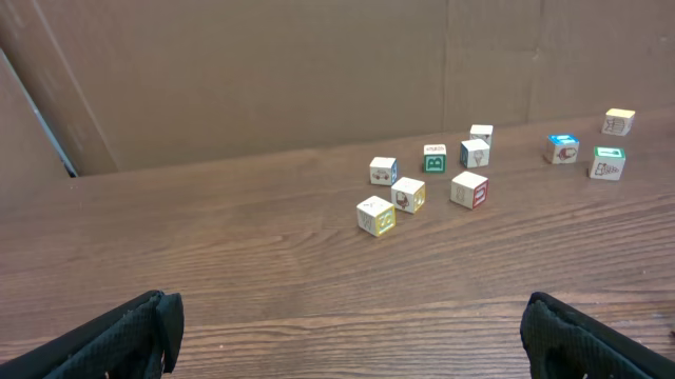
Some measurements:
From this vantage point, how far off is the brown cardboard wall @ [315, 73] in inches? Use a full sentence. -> The distance between the camera and the brown cardboard wall @ [315, 73] comes out to 22.5 in.
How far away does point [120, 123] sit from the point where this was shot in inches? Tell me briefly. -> Point [120, 123] lies at roughly 25.2 in from the camera.
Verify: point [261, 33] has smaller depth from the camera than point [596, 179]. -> Nope.
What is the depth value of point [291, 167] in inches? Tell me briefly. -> The z-distance from the camera to point [291, 167] is 22.1 in.
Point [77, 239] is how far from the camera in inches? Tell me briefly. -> Along the camera's viewing axis, point [77, 239] is 18.0 in out.
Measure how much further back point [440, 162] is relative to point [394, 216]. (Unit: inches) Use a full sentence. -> Relative to the camera, point [440, 162] is deeper than point [394, 216] by 2.6 in.
